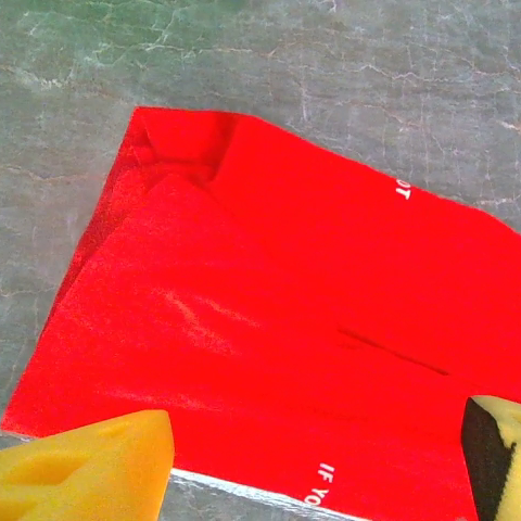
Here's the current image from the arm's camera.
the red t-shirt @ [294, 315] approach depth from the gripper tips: 0.118 m
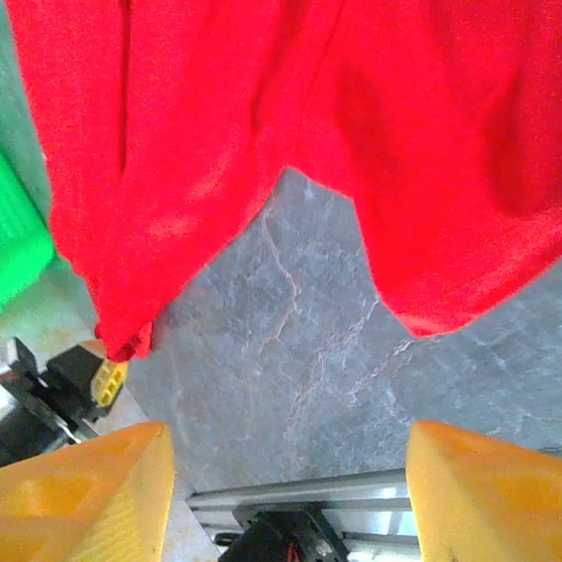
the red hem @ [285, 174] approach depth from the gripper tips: 0.173 m
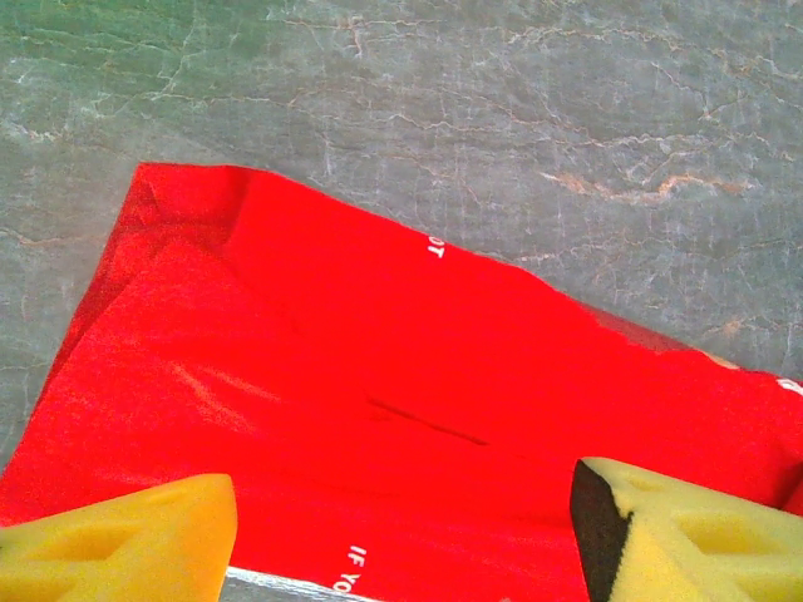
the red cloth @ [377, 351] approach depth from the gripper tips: 0.146 m
